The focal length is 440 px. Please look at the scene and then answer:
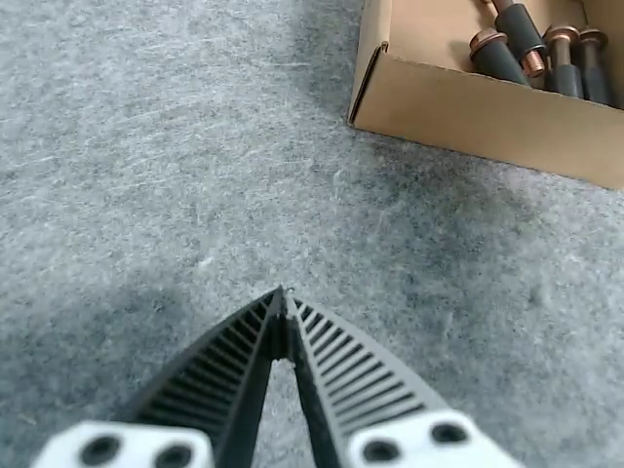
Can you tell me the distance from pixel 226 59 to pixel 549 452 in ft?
0.737

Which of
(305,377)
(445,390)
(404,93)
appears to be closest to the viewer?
(305,377)

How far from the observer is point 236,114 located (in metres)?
0.211

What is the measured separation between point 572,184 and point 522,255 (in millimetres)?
54

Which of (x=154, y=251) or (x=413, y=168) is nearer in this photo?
(x=154, y=251)

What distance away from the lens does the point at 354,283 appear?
7.15 inches

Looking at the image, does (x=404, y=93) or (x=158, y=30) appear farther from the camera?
(x=158, y=30)

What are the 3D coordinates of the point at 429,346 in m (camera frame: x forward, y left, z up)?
(0.175, -0.046, -0.044)

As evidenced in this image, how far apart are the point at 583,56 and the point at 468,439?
0.258 metres

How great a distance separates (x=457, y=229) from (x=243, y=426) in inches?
5.61

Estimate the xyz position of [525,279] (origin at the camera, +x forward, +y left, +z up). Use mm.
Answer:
(194, -93, -19)

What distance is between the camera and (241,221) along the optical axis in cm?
18.7

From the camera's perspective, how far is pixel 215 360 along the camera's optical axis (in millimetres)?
99

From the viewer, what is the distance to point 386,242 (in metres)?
0.192

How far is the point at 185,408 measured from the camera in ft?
0.277

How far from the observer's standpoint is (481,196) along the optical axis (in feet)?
0.689

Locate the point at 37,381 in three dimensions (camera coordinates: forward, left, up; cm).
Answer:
(15.1, 9.4, -5.0)

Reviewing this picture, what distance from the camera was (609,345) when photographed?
0.186m

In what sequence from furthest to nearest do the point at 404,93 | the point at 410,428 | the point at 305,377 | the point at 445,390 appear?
1. the point at 404,93
2. the point at 445,390
3. the point at 305,377
4. the point at 410,428

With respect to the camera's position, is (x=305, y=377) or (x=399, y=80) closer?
(x=305, y=377)

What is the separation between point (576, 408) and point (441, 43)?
0.195m

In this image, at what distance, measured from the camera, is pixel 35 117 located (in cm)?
19.6

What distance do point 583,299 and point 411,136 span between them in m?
0.106
